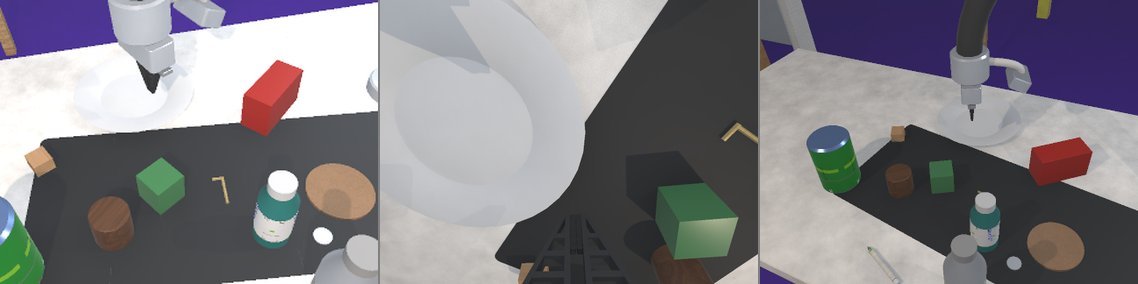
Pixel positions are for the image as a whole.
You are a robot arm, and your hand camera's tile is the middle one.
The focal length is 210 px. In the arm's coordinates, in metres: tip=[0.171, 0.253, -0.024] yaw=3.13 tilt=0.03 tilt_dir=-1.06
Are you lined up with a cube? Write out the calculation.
Cube: pixel (694, 221)
Going straight down, the gripper lands at: (573, 155)
Gap right in the picture ≈ 0.087 m
Gap up in the picture ≈ -0.041 m
Picture right, in the arm's axes = (cos(yaw), sin(yaw)) = (cos(3.13), sin(3.13)) = (-1.000, 0.012)
Picture up, in the arm's axes = (-sin(yaw), cos(yaw)) = (-0.012, -1.000)
Move = gap right * picture right + gap up * picture up = 0.087 * (-1.000, 0.012) + (-0.041) * (-0.012, -1.000) = (-0.087, 0.042) m
New position = tip + move = (0.171, 0.253) + (-0.087, 0.042) = (0.084, 0.295) m
Length of the move = sqrt((-0.087)^2 + 0.042^2) = 0.097 m
Lined up (within 0.02 m)? 0.097 >= 0.02, so no
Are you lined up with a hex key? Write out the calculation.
Hex key: pixel (741, 130)
Going straight down, the gripper lands at: (573, 155)
Gap right in the picture ≈ 0.131 m
Gap up in the picture ≈ 0.016 m
Picture right, in the arm's axes = (cos(yaw), sin(yaw)) = (cos(3.13), sin(3.13)) = (-1.000, 0.012)
Picture up, in the arm's axes = (-sin(yaw), cos(yaw)) = (-0.012, -1.000)
Move = gap right * picture right + gap up * picture up = 0.131 * (-1.000, 0.012) + 0.016 * (-0.012, -1.000) = (-0.131, -0.014) m
New position = tip + move = (0.171, 0.253) + (-0.131, -0.014) = (0.040, 0.239) m
Length of the move = sqrt((-0.131)^2 + (-0.014)^2) = 0.132 m
Lined up (within 0.02 m)? 0.132 >= 0.02, so no
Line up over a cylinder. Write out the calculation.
Cylinder: pixel (678, 268)
Going straight down, the gripper lands at: (573, 155)
Gap right in the picture ≈ 0.098 m
Gap up in the picture ≈ -0.115 m
Picture right, in the arm's axes = (cos(yaw), sin(yaw)) = (cos(3.13), sin(3.13)) = (-1.000, 0.012)
Picture up, in the arm's axes = (-sin(yaw), cos(yaw)) = (-0.012, -1.000)
Move = gap right * picture right + gap up * picture up = 0.098 * (-1.000, 0.012) + (-0.115) * (-0.012, -1.000) = (-0.097, 0.116) m
New position = tip + move = (0.171, 0.253) + (-0.097, 0.116) = (0.074, 0.369) m
Length of the move = sqrt((-0.097)^2 + 0.116^2) = 0.151 m
Lined up to begin with (within 0.02 m)? 0.151 >= 0.02, so no
